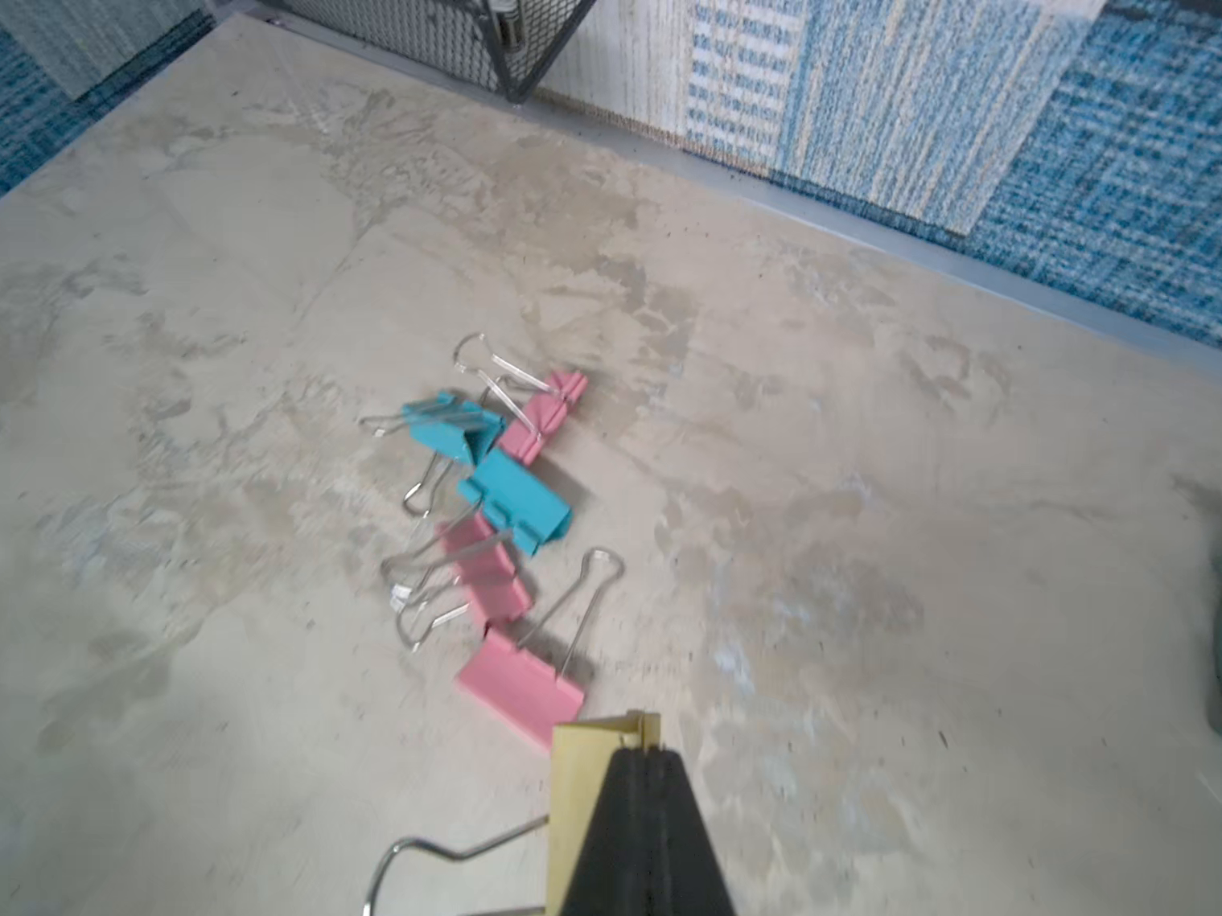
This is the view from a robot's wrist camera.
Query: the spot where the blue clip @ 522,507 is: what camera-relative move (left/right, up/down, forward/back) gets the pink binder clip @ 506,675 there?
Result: Right: 0.1 centimetres; up: 6.5 centimetres; forward: 2.5 centimetres
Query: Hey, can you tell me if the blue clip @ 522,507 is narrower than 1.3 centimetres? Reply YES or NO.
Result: NO
